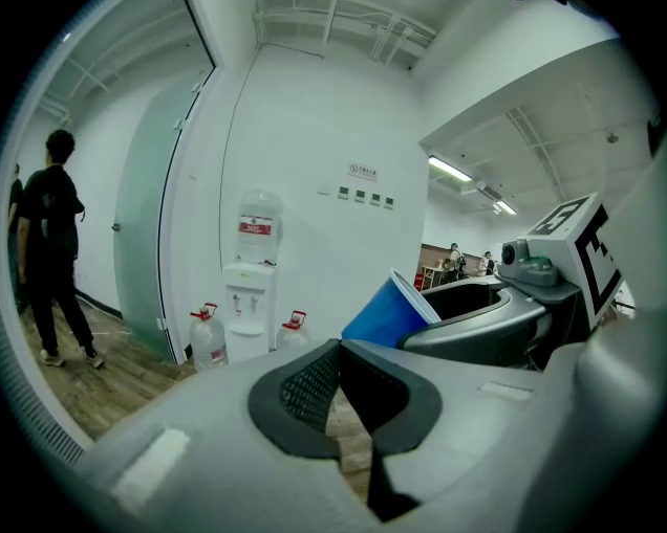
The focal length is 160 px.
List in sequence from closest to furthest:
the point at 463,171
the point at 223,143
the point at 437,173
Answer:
the point at 223,143 → the point at 463,171 → the point at 437,173

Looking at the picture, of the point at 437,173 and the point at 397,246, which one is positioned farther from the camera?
the point at 437,173

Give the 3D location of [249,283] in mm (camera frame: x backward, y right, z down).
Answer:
(-844, -483, 96)

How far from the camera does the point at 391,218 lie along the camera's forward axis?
1239mm

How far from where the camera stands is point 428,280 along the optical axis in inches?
143.38

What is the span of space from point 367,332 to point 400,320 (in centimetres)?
2.6

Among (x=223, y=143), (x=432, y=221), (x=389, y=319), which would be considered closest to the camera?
(x=389, y=319)

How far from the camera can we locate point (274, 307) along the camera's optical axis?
1.118 m

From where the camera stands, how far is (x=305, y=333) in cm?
103.8

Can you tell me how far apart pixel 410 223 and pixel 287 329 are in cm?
129.0

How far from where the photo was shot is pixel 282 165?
1.001 m

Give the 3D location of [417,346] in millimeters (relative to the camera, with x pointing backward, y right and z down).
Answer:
(-76, 47, 44)

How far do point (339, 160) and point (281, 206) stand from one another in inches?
23.55

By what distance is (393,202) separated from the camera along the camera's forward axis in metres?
1.219

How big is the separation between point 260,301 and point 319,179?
36.58 inches

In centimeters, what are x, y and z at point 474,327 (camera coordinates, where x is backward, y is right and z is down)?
(-6.7, 7.7, 3.4)

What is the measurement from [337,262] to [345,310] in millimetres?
416

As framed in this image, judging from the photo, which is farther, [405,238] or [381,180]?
[405,238]

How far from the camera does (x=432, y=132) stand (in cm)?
99.6

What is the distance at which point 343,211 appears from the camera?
115.1 centimetres

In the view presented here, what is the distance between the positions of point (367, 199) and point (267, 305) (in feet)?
3.437

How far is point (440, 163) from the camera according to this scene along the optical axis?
2.339m

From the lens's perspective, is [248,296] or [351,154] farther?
[351,154]
